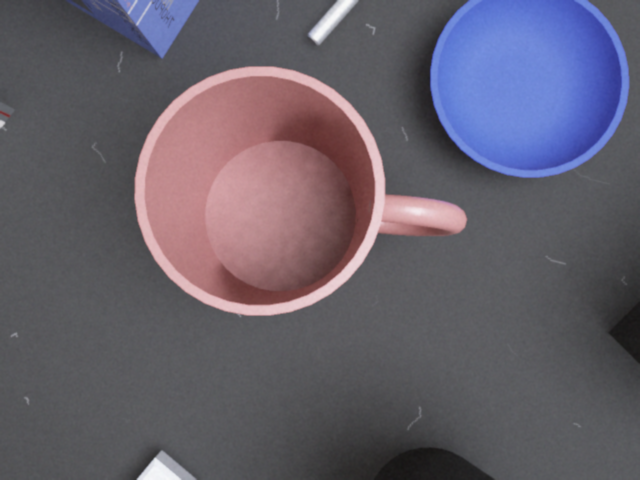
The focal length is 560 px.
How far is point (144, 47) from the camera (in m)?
0.28
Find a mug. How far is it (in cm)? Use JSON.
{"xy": [269, 192], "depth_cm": 27.5}
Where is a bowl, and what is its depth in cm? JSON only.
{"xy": [529, 83], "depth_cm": 27.7}
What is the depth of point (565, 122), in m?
0.28
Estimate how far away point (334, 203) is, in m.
0.28
